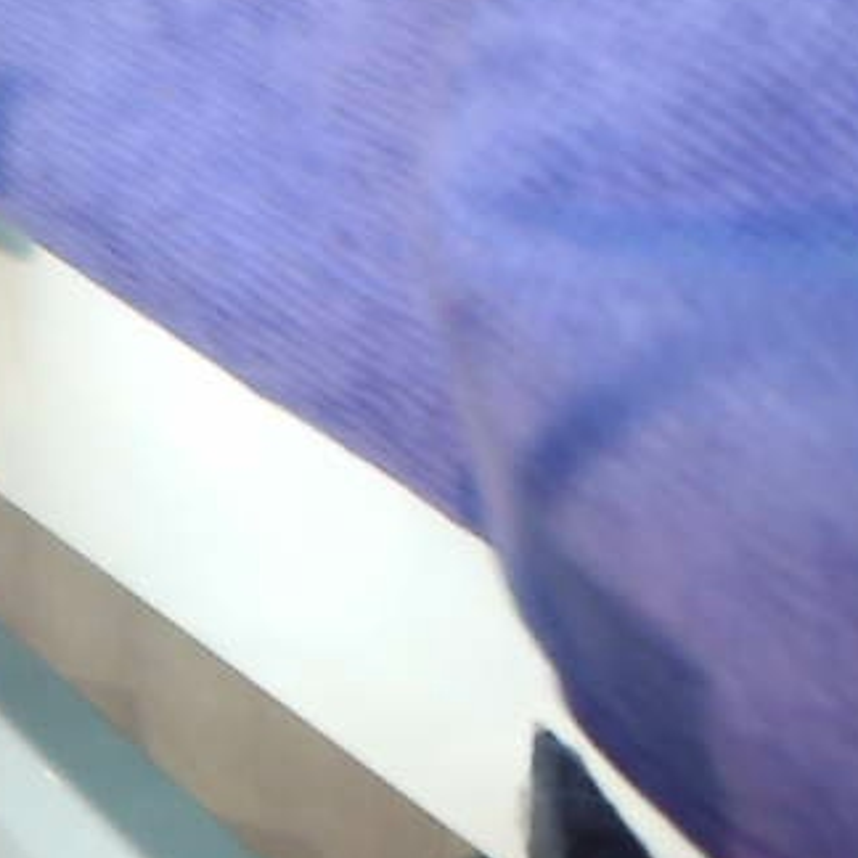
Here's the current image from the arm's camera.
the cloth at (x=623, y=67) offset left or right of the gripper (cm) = right by 3.3
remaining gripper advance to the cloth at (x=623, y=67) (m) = 0.048
